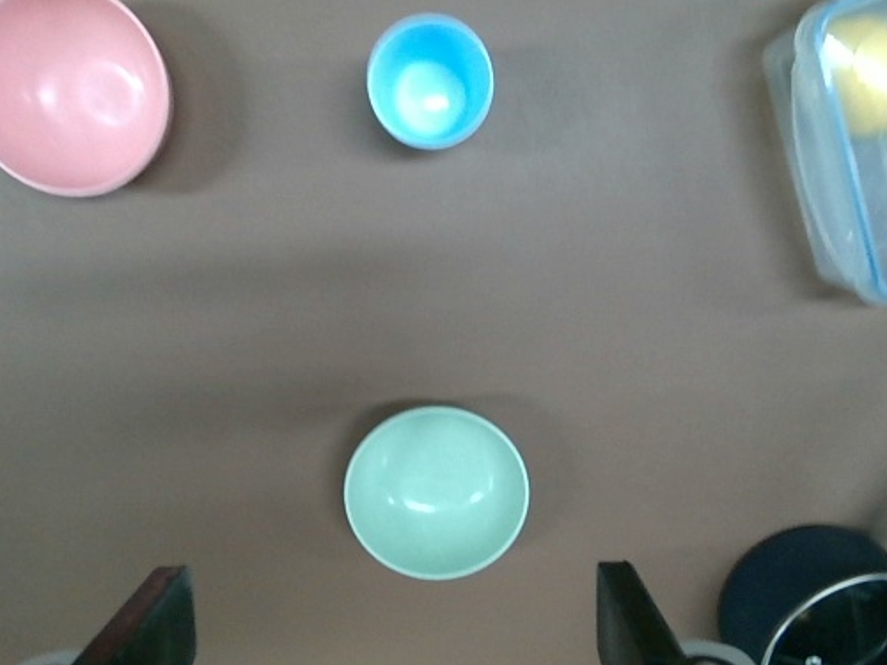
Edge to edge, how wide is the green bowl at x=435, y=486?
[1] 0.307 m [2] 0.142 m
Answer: [2] 0.142 m
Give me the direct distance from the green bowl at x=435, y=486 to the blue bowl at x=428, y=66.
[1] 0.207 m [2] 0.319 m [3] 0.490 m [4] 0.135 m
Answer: [2] 0.319 m
